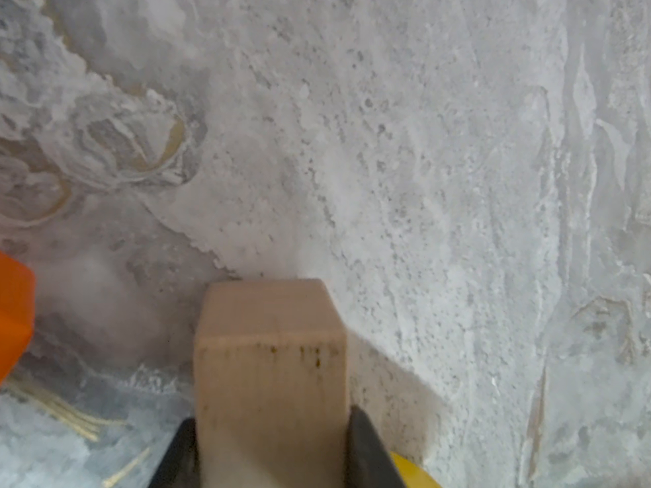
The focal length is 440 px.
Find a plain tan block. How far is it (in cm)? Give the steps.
Location: (272, 383)
Endpoints: (196, 426), (346, 423)
Size in the image = √((346 − 196)² + (426 − 423)²) = 150 px
Actual size ≈ 2.7 cm
Depth = focal length × actual size ÷ size in the image = 440 × 2.7 ÷ 150 = 7.9 cm
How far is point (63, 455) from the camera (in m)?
0.098
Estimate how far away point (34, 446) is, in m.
0.096
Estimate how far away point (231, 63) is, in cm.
10.3
